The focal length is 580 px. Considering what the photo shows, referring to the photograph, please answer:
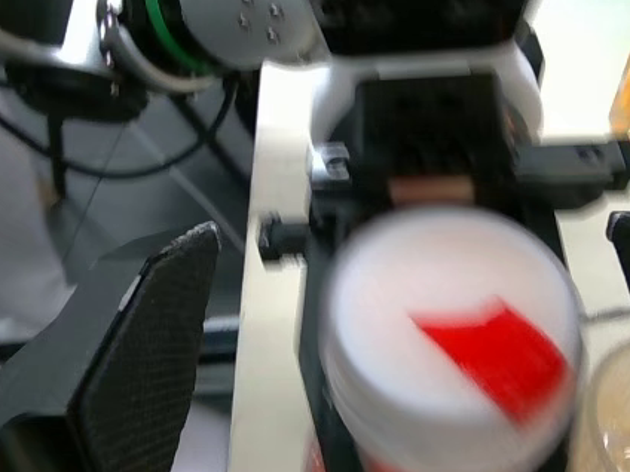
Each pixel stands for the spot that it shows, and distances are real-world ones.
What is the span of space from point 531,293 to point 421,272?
17mm

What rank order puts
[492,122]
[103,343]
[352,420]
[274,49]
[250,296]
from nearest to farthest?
[103,343], [352,420], [492,122], [274,49], [250,296]

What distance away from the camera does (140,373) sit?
72mm

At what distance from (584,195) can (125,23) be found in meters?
0.213

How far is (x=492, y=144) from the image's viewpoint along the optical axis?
12.6 cm

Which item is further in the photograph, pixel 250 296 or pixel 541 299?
pixel 250 296

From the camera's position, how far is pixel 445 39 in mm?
112

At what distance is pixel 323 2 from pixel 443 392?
0.214 ft

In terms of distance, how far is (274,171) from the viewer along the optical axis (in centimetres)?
37.7

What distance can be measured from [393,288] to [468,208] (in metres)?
0.048

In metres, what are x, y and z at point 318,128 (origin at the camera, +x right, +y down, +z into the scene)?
(0.001, -0.028, 0.152)

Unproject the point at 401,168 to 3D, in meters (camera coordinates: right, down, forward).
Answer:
(0.019, -0.015, 0.128)

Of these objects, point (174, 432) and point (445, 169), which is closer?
point (174, 432)

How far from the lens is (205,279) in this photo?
0.099 m

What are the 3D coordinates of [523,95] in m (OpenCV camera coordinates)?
(0.053, -0.035, 0.142)

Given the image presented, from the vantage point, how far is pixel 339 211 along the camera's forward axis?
0.449 ft

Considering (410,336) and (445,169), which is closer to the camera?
(410,336)

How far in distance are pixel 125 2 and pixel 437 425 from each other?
0.243 metres

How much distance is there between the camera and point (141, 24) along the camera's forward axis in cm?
25.8

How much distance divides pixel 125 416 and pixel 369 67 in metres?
0.089

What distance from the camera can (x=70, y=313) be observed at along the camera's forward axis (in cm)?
7.1

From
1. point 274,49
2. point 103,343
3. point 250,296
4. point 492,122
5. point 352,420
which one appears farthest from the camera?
point 250,296

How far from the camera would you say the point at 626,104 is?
348mm
